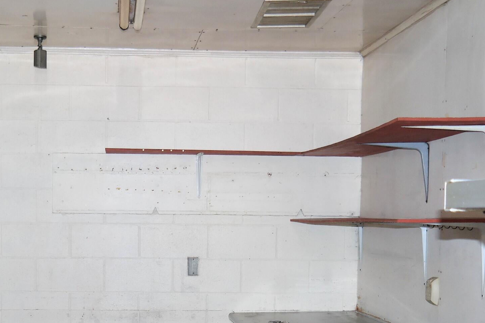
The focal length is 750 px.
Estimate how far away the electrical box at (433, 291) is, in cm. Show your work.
Edge pixels: (433, 276), (433, 305)
Physical size ≈ 12.9 cm
Apparent size = 305 - 276 = 29 px
Depth = focal length · physical size / apparent size = 750 · 12.9 / 29 = 333.6 cm
